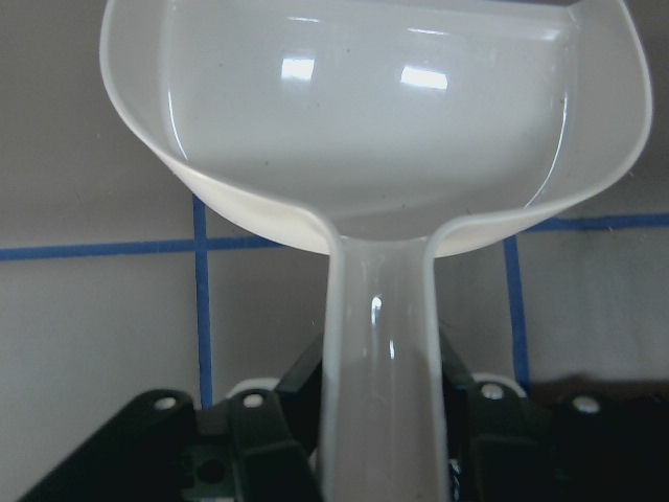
In camera coordinates, the spot at (174, 64) has a depth of 9.3 inches.
The depth at the spot at (316, 449) is 4.9 inches.
Of the spot at (352, 66) and the spot at (55, 366), the camera is farther from the spot at (55, 366).
Out of the spot at (319, 48) and the spot at (283, 309), the one further from the camera is the spot at (283, 309).
Relative to the camera, the spot at (41, 213) sits at a depth of 14.5 inches.
